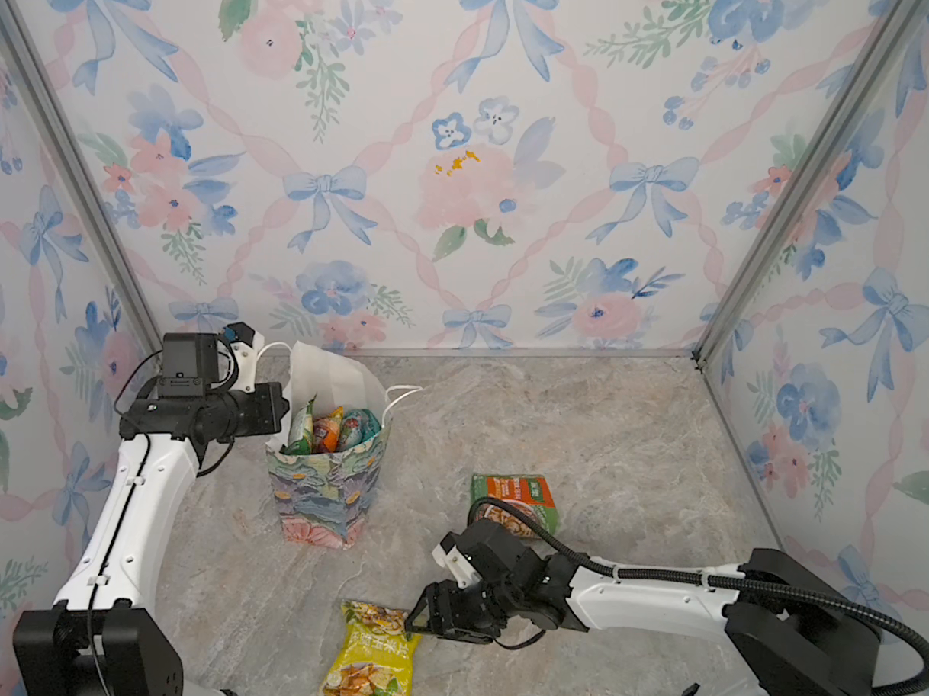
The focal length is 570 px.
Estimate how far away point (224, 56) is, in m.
0.824
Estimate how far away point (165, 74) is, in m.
0.843
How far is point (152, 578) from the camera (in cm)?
46.9
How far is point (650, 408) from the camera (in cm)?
114.6
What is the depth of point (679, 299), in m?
1.158
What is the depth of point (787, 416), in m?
1.011
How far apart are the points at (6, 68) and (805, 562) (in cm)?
144.6
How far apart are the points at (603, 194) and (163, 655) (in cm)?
95.7
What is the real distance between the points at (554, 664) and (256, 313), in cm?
85.8
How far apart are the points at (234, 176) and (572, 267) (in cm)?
64.5
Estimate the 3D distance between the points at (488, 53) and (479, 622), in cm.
80.2
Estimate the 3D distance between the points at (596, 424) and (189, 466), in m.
0.822
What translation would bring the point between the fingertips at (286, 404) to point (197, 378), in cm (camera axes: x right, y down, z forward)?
-5.5, -2.5, -21.0
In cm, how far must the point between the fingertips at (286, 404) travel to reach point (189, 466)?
28.5
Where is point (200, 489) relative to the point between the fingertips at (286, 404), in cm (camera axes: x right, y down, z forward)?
-19.1, 14.9, 19.2
